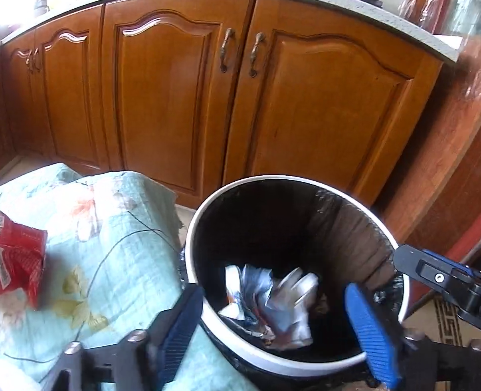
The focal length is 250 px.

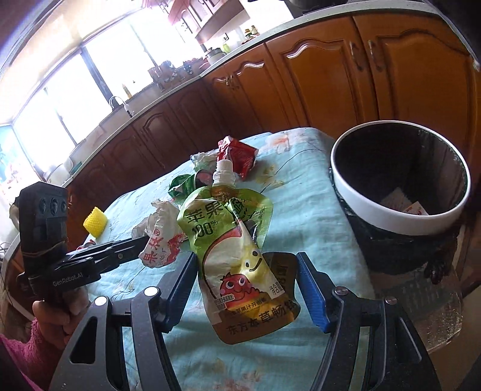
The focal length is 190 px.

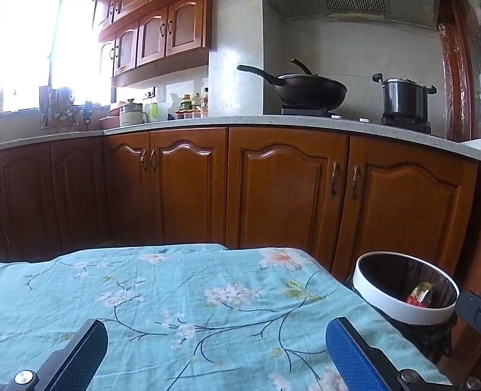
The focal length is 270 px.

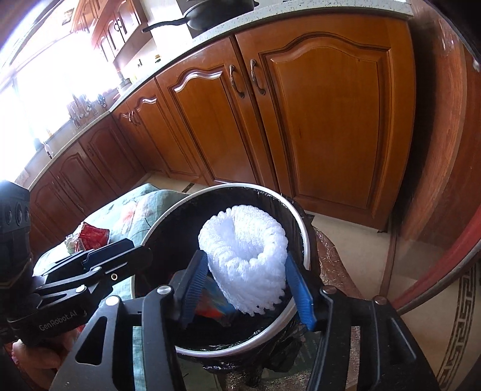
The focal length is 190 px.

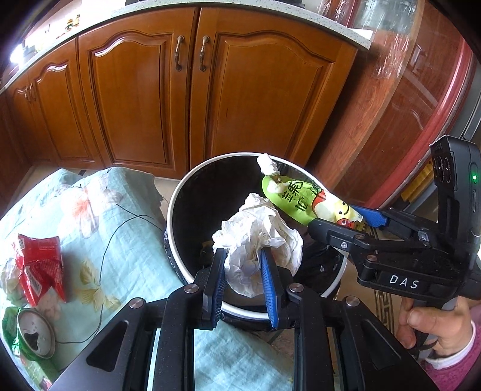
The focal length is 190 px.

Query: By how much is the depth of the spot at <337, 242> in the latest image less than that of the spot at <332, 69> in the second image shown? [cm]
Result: 36.2 centimeters
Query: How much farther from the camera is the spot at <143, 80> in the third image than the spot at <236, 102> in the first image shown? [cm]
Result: 137.1 centimeters
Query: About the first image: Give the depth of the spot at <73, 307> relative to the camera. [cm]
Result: 15.1 centimeters
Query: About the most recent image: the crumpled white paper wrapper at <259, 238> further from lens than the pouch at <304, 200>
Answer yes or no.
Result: no
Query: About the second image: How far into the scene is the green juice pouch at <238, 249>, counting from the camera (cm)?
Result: 10.5 centimeters
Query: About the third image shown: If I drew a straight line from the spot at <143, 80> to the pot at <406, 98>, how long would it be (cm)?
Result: 187.1 centimeters
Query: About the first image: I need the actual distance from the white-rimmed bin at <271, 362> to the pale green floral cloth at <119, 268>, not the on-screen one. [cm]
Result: 14.0 centimeters
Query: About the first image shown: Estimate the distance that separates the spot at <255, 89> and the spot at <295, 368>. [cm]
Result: 56.6 centimeters
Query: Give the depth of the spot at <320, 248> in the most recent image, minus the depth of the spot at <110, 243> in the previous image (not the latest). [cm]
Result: -8.7 centimeters
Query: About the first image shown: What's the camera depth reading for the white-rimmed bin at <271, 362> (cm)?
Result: 12.6 centimeters
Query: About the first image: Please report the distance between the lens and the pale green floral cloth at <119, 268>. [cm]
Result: 18.5 centimeters
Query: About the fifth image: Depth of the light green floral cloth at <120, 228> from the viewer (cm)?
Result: 17.5 centimeters
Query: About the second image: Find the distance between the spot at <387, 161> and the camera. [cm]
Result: 24.1 centimeters
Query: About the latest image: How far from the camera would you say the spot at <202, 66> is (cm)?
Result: 40.5 centimeters
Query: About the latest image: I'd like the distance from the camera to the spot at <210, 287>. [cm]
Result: 7.8 centimeters
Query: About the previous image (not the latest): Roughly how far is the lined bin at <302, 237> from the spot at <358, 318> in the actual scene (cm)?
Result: 9.6 centimeters
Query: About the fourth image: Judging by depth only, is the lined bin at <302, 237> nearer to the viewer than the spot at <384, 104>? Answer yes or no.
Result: yes
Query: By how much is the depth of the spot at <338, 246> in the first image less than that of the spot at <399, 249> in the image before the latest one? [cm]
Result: 21.2 centimeters
